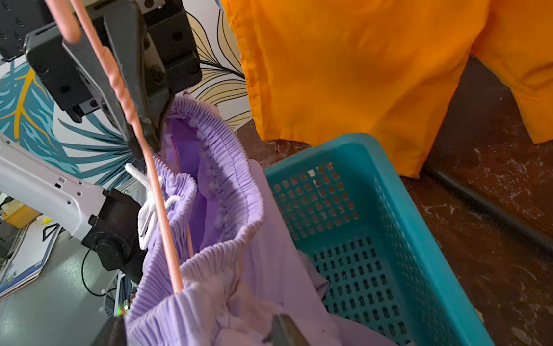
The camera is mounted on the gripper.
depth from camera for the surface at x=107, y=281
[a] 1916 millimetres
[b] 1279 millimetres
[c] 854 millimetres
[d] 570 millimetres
d

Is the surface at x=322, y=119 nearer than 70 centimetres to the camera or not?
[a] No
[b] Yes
b

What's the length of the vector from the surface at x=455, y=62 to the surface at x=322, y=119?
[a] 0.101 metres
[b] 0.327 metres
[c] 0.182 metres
c

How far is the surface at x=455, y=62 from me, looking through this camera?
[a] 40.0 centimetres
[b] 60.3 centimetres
a

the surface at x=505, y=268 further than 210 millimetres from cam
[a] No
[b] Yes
b

